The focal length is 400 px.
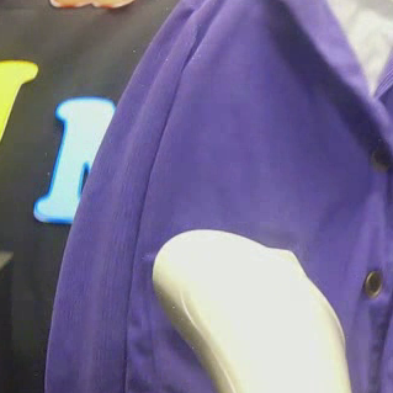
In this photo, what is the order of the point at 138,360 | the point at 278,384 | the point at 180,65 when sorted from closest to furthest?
the point at 278,384, the point at 138,360, the point at 180,65

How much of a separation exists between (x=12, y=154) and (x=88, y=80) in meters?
0.235

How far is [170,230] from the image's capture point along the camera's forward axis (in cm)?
30.1

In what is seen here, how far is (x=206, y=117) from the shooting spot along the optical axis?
0.315 meters

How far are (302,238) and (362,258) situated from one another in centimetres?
5.6

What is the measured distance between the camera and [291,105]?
0.327 metres

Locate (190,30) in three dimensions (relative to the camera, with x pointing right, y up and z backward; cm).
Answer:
(-1.6, 17.0, -33.0)

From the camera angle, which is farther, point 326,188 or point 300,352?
point 326,188

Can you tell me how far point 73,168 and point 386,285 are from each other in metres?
0.668

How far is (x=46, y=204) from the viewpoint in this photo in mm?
779

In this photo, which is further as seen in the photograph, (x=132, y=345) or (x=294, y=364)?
(x=132, y=345)

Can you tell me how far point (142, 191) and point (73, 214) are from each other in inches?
20.91

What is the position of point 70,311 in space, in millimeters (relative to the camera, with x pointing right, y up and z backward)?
(-104, -96, -302)

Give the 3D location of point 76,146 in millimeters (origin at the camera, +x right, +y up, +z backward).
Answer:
(-249, 131, -816)

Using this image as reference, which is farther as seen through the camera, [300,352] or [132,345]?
[132,345]

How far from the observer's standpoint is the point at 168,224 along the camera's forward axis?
0.301 meters

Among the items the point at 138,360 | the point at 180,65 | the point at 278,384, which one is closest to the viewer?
the point at 278,384

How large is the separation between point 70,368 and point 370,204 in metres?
0.297

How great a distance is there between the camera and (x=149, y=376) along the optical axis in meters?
0.275

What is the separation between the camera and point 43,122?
0.802 m

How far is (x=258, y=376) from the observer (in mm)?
99

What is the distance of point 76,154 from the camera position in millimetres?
814

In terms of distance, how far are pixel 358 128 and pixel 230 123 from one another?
0.107m
